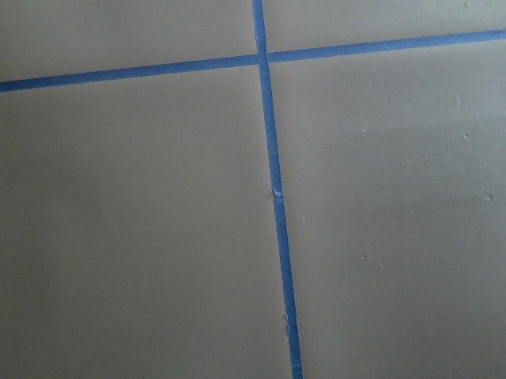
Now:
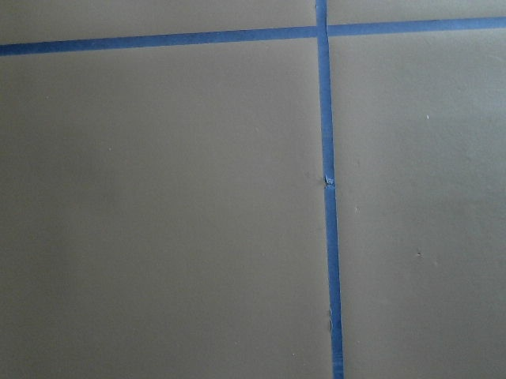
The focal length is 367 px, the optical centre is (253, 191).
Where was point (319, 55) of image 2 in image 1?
[261, 80]
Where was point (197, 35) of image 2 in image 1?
[149, 68]
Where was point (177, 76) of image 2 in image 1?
[133, 105]
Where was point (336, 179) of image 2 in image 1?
[283, 192]
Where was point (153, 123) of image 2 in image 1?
[113, 150]
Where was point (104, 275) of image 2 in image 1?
[73, 293]
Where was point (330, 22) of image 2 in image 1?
[269, 50]
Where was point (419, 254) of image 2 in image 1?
[365, 257]
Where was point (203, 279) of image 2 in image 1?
[166, 292]
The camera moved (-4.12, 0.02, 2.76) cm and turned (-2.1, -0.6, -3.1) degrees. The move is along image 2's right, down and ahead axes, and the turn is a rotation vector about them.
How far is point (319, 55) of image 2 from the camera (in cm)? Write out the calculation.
Same point in image 1: (261, 80)
Lens distortion: small
With the camera's turn undone = (261, 80) rotated by (2.1, 0.6, 3.1) degrees = (271, 66)
Shift in x = 271 − 319 = -48 px
Pixels from centre = 271 − 253 = 18 px
Depth = (focal length × move right − pixels from centre × move ahead) / shift = (367 × (-4.12) − 18 × 2.76) / (-48) = (-1512.04 − 49.68) / (-48) = -1561.72 / (-48) = 32.5 cm
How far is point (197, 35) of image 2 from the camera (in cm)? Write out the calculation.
Same point in image 1: (149, 68)
Lens distortion: small
With the camera's turn undone = (149, 68) rotated by (2.1, 0.6, 3.1) degrees = (159, 48)
Shift in x = 159 − 197 = -38 px
Pixels from centre = 159 − 253 = -94 px
Depth = (focal length × move right − pixels from centre × move ahead) / shift = (367 × (-4.12) − (-94) × 2.76) / (-38) = (-1512.04 − (-259.44)) / (-38) = -1252.6 / (-38) = 33.0 cm
